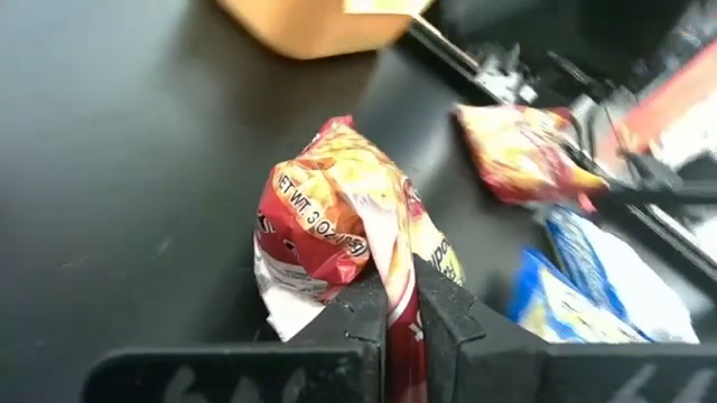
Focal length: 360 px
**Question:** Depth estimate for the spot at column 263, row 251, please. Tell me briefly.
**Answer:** Around 0.106 m.

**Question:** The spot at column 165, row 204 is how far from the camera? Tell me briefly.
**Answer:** Depth: 0.151 m.

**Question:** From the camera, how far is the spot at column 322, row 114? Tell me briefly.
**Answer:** Roughly 0.251 m.

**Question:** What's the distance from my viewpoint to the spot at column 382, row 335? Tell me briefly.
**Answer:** Roughly 0.062 m.

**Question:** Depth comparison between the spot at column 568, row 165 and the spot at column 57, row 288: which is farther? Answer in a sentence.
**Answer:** The spot at column 568, row 165 lies farther out.

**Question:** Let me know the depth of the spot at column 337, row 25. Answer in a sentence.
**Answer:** It's roughly 0.261 m from the lens.

